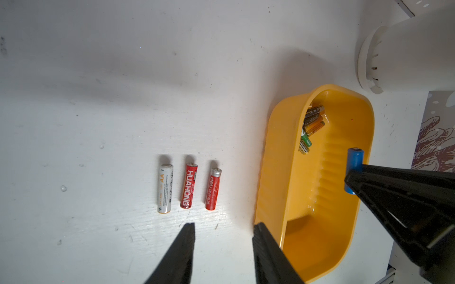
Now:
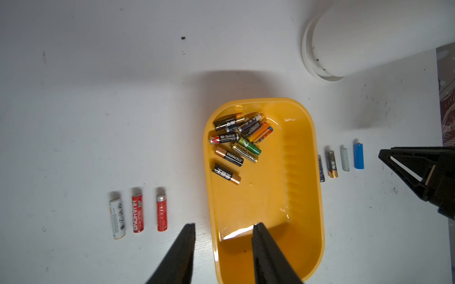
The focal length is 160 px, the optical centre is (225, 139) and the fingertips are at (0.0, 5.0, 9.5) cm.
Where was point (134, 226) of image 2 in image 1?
[184, 201]
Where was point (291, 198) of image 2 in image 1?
[320, 194]
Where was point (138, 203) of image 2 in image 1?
[194, 174]
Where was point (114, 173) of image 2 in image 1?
[168, 133]
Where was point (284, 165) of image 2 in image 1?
[322, 161]
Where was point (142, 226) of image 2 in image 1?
[191, 202]
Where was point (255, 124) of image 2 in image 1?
[316, 115]
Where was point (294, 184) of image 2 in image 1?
[328, 181]
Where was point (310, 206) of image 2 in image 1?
[345, 204]
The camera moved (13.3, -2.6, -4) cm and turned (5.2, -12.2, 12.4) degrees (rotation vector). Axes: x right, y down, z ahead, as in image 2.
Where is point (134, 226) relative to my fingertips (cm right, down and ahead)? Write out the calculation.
Match in image 1: (184, 201)
Lens distortion: small
Corrected for the turn = (184, 201) rotated by (-5.2, 12.2, -12.4) degrees = (234, 221)
Parallax in x = 234 - 134 = 100 px
Pixels from centre = 234 - 225 = 9 px
Depth = (focal length · move right - pixels from centre · move ahead) / parallax = (160 · 13.3 - 9 · (-4)) / 100 = (2128 - (-36)) / 100 = 2164 / 100 = 21.6 cm
Right of the camera ≈ -12.3 cm
Down from the camera ≈ 11.1 cm
Offset = (right, down, depth) - fingertips = (-12.3, 11.1, 21.6) - (0.0, 5.0, 9.5) = (-12.3, 6.1, 12.1) cm
Would closing now pinch that exact spot? no
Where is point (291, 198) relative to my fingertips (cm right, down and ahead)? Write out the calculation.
Match in image 1: (320, 194)
Lens distortion: small
Corrected for the turn = (320, 194) rotated by (-5.2, 12.2, -12.4) degrees = (393, 192)
Parallax in x = 393 - 291 = 102 px
Pixels from centre = 393 - 225 = 168 px
Depth = (focal length · move right - pixels from centre · move ahead) / parallax = (160 · 13.3 - 168 · (-4)) / 102 = (2128 - (-672)) / 102 = 2800 / 102 = 27.5 cm
Right of the camera ≈ 11.3 cm
Down from the camera ≈ 9.6 cm
Offset = (right, down, depth) - fingertips = (11.3, 9.6, 27.5) - (0.0, 5.0, 9.5) = (11.3, 4.6, 18.0) cm
Would closing now pinch that exact spot? no
